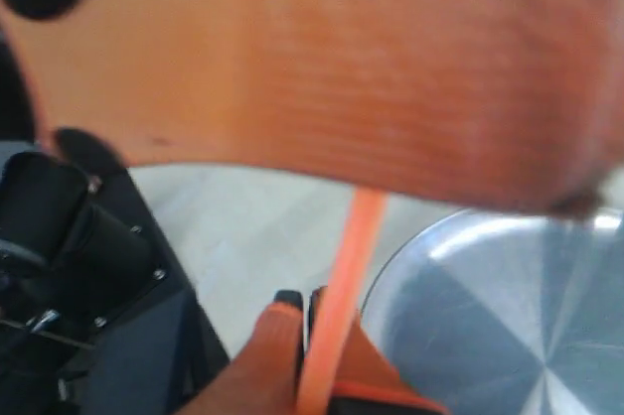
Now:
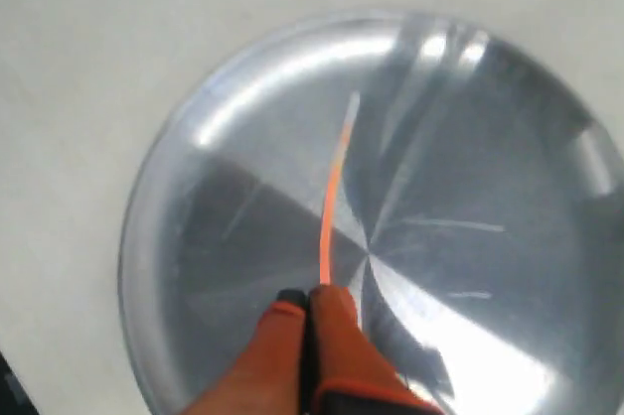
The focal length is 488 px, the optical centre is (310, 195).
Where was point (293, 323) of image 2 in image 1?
on the gripper
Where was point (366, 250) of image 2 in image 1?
[543, 365]
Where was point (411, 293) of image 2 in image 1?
[583, 403]
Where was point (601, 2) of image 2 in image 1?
out of view
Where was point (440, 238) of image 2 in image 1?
[605, 360]
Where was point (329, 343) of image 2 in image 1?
on the gripper
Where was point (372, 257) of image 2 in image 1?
[548, 372]
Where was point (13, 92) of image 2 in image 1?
[280, 243]
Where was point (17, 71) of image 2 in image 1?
[283, 230]
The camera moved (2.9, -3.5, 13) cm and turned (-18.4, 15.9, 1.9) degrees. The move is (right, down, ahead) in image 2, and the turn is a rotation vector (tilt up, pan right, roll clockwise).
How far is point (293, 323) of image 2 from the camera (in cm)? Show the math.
Match in image 1: it moves with the camera, so can't triangulate
Estimated depth ≈ 9.6 cm
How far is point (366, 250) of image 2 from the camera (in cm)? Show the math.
Match in image 1: (543, 365)
Lens distortion: small
Corrected for the turn = (543, 365) rotated by (18.4, -15.9, -1.9) degrees = (387, 190)
Disparity in y = 190 − 250 = -60 px
Pixels from centre = 190 − 195 = -5 px
Depth = (focal length × move down − pixels from centre × move ahead) / disparity = (488 × (-3.5) − (-5) × 13) / (-60) = (-1708 − (-65)) / (-60) = -1643 / (-60) = 27.4 cm
